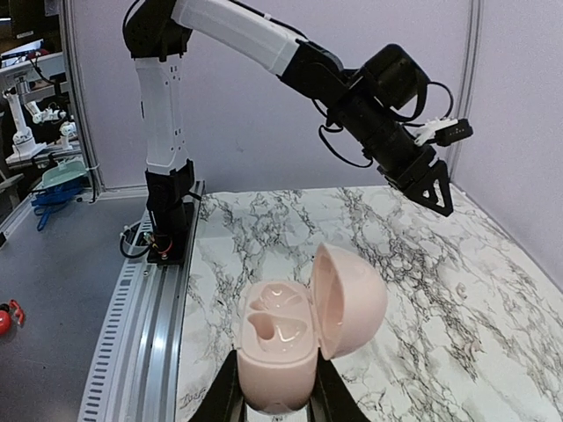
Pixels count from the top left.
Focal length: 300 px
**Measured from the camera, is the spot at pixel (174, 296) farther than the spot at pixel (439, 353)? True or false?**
true

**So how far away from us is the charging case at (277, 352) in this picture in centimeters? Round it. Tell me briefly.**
Approximately 7cm.

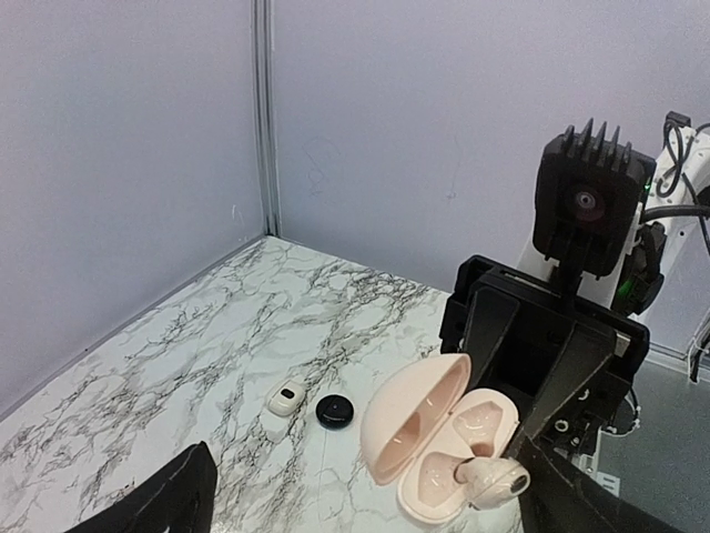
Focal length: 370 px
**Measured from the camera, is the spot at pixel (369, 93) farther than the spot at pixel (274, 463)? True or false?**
true

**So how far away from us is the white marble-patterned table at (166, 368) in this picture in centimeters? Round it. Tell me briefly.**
Approximately 53cm.

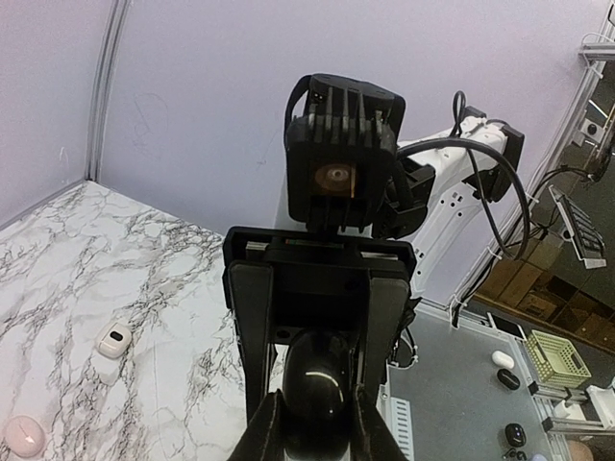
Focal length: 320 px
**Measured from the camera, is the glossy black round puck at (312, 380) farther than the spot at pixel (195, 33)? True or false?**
false

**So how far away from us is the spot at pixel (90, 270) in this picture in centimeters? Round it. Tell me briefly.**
Approximately 47cm.

